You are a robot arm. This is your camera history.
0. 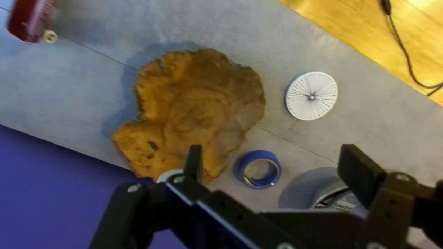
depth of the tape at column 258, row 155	56 centimeters.
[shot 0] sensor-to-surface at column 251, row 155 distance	56 centimeters.
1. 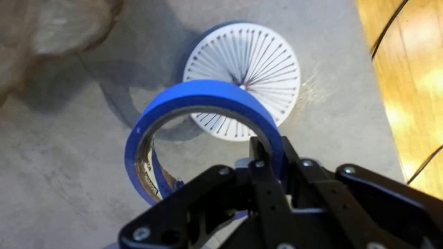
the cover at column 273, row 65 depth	22 centimeters.
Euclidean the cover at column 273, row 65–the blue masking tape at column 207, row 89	10 centimeters.
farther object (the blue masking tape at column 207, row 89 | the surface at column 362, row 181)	The blue masking tape at column 207, row 89.
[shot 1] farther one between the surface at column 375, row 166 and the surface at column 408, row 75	The surface at column 408, row 75.
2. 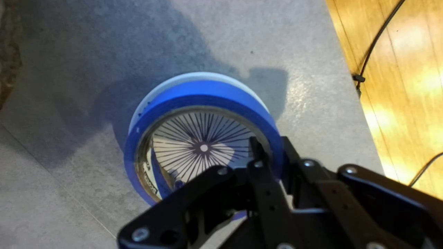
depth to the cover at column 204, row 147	18 centimeters.
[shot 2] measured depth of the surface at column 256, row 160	13 centimeters.
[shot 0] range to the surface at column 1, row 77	46 centimeters.
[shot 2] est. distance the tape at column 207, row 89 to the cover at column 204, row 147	5 centimeters.
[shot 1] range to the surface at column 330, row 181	11 centimeters.
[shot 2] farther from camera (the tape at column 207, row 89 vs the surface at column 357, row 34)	The surface at column 357, row 34.
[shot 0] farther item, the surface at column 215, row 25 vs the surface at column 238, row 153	The surface at column 238, row 153.
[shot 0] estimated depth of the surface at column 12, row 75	46 centimeters.
